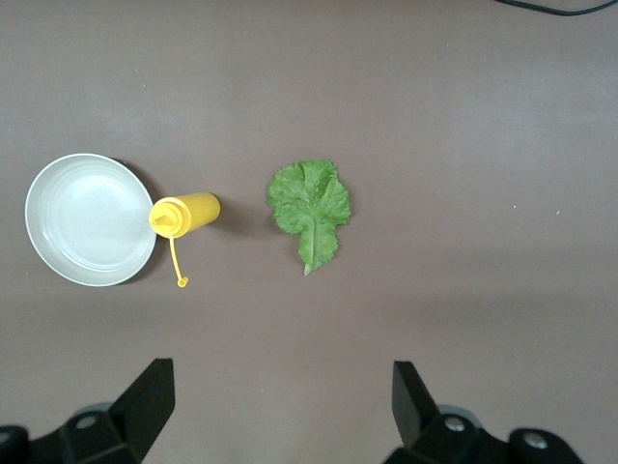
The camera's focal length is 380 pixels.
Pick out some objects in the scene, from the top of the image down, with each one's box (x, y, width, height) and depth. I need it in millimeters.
1. white plate: [25, 154, 130, 132], 567 mm
2. green lettuce leaf: [267, 160, 84, 115], 543 mm
3. yellow squeeze bottle: [149, 192, 71, 95], 415 mm

